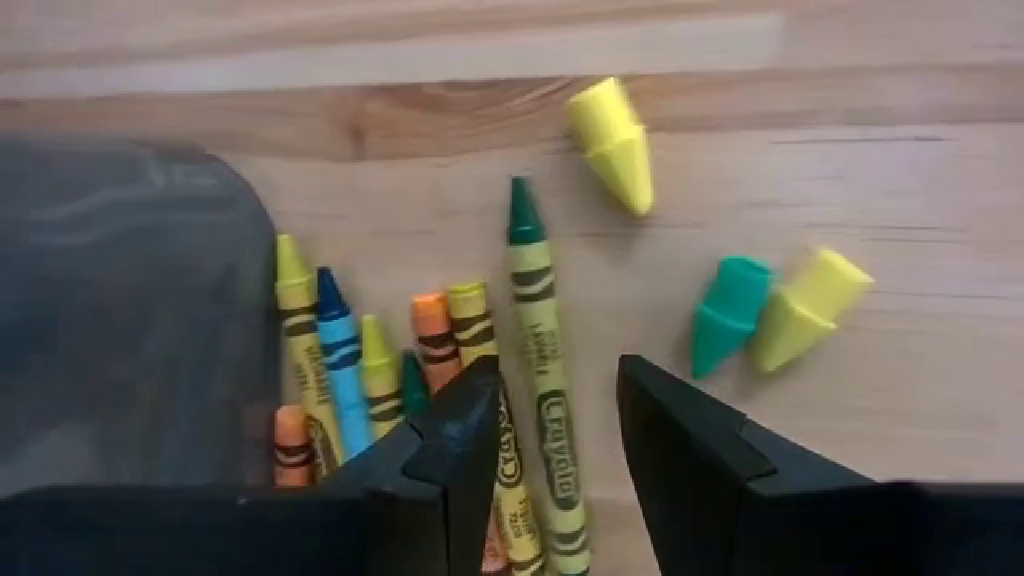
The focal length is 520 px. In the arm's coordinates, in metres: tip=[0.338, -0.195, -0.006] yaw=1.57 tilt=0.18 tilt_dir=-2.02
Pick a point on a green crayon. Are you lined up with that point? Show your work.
Green crayon: pixel (541, 335)
Going straight down, the gripper lands at: (563, 382)
Gap right in the picture ≈ -0.005 m
Gap up in the picture ≈ 0.010 m
Picture right, in the arm's axes = (cos(yaw), sin(yaw)) = (cos(1.57), sin(1.57)) = (0.001, 1.000)
Picture up, in the arm's axes = (-sin(yaw), cos(yaw)) = (-1.000, 0.001)
Move = gap right * picture right + gap up * picture up = -0.005 * (0.001, 1.000) + 0.010 * (-1.000, 0.001) = (-0.010, -0.005) m
New position = tip + move = (0.338, -0.195) + (-0.010, -0.005) = (0.328, -0.200) m
Length of the move = sqrt((-0.010)^2 + (-0.005)^2) = 0.011 m
Lined up (within 0.02 m)? 0.011 < 0.02, so yes
